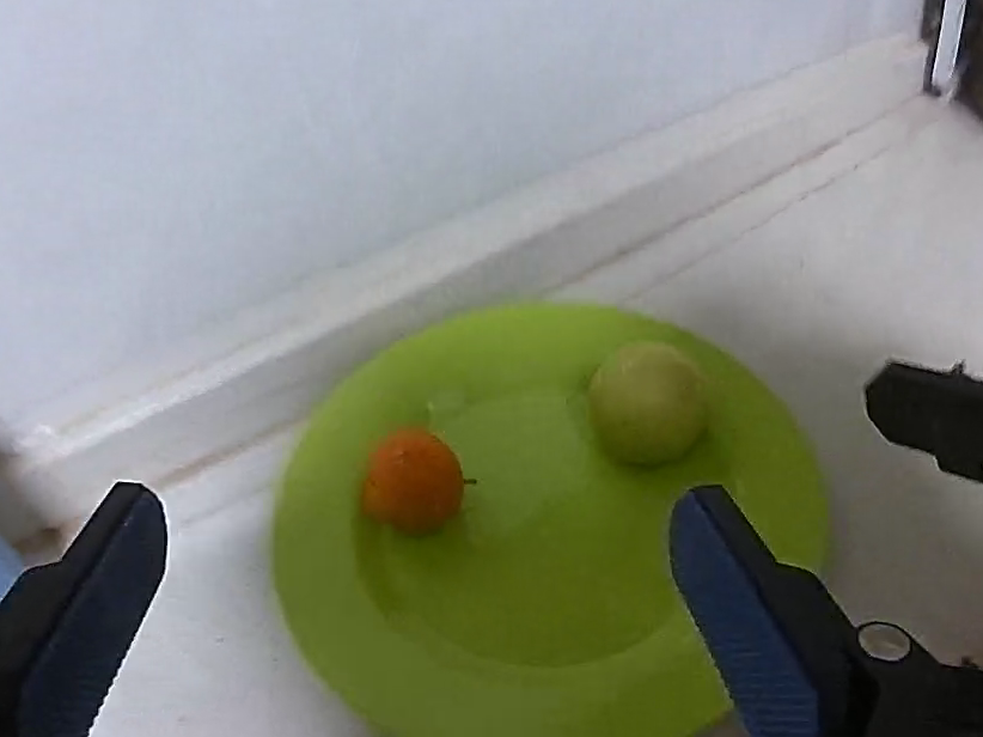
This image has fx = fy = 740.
Compared to the pale green fruit seen at (648, 393), is the small orange fruit seen at (415, 485) more to the left or to the right in this photo?
(A) left (B) right
A

is a 1 inch opening between the fingers wide enough for the small orange fruit seen at (415, 485)?
(A) No (B) Yes
A

